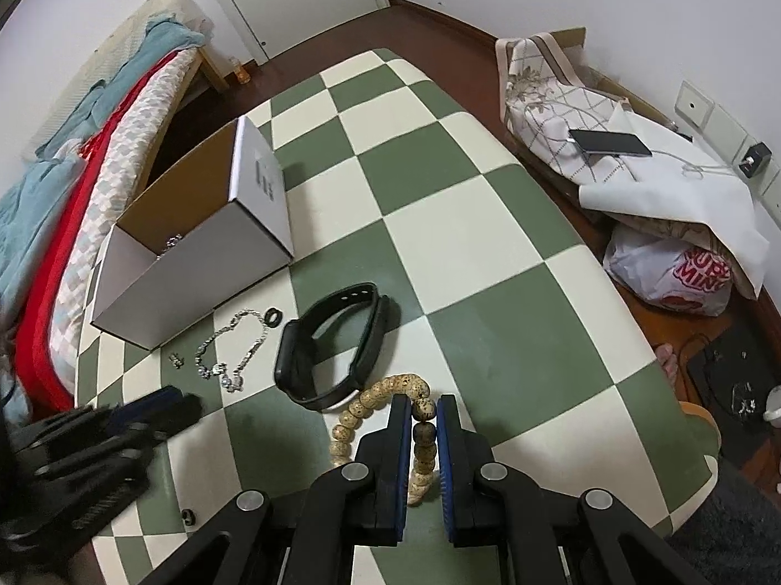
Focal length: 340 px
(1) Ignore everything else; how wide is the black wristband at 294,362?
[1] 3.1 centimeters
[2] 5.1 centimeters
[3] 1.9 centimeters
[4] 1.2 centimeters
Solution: 2
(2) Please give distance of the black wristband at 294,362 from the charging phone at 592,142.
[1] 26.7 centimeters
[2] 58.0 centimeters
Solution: 2
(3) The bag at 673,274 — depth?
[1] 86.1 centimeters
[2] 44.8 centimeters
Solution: 2
